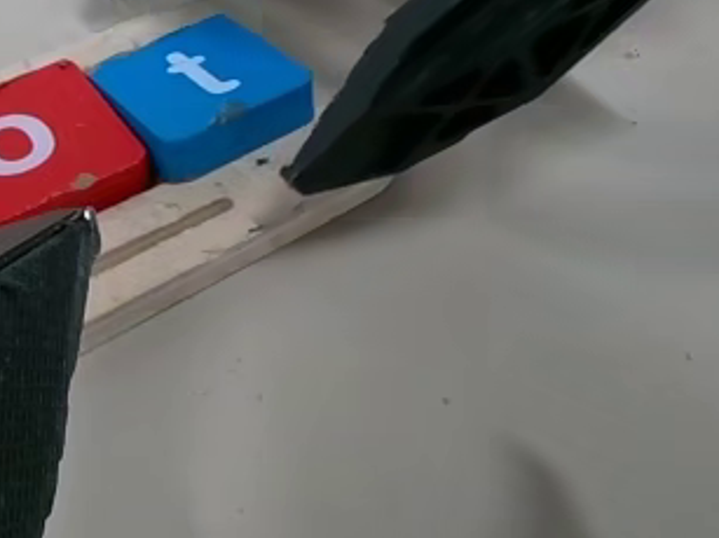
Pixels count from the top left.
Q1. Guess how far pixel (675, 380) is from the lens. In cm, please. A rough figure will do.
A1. The camera is 14 centimetres from pixel (675, 380).

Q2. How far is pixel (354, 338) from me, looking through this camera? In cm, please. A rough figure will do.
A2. I'd say 14 centimetres.

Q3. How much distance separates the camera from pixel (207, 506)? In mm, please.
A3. About 123 millimetres from the camera.

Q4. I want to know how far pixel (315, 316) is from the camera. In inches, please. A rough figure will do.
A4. 6 inches.

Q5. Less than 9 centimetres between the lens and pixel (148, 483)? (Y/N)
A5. N

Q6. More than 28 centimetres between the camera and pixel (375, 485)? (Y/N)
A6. N

